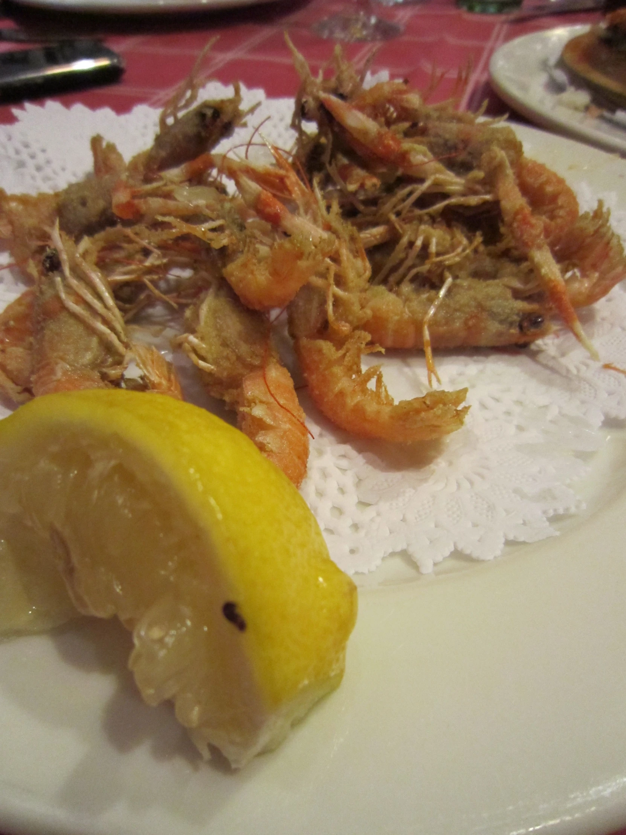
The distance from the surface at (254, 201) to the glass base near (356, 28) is 34.4cm.
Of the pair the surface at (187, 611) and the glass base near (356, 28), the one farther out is the glass base near (356, 28).
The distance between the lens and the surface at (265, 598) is 19.0cm.
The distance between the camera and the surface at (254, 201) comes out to 29.9cm.
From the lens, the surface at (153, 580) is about 20.0cm away.
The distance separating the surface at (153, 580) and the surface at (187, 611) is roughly 1.3cm.
